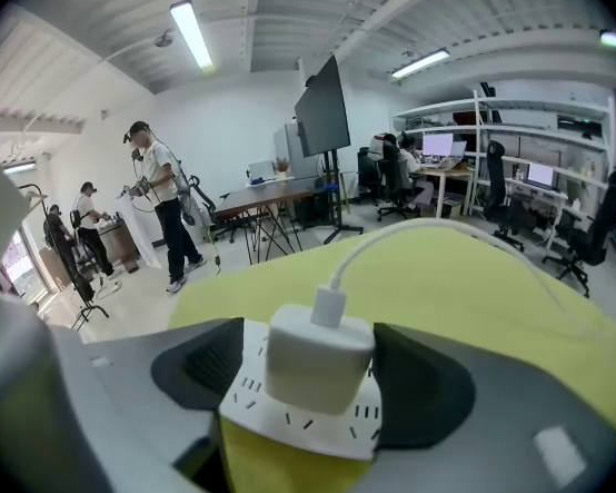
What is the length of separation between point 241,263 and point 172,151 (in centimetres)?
232.0

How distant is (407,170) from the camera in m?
1.870

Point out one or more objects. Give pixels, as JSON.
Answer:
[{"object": "power strip", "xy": [347, 414]}]

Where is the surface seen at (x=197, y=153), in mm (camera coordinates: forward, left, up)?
(2257, 1842, 1535)

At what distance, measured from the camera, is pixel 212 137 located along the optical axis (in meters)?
2.241

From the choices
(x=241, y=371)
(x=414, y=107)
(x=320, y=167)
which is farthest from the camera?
(x=414, y=107)

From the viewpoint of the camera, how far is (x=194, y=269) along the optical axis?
1.831 meters

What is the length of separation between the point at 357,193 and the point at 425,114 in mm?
2452

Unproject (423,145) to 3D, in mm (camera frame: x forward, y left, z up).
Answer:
(2307, -2022, 1762)

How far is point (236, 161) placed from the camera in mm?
2520

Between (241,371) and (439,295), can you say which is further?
(439,295)

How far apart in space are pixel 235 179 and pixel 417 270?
3025 mm

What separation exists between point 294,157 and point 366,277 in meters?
2.466

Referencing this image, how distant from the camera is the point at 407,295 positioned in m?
0.203

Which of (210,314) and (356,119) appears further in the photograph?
(356,119)

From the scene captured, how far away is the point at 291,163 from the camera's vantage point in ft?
7.560

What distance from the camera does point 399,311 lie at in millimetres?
185

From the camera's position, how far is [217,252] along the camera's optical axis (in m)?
2.156
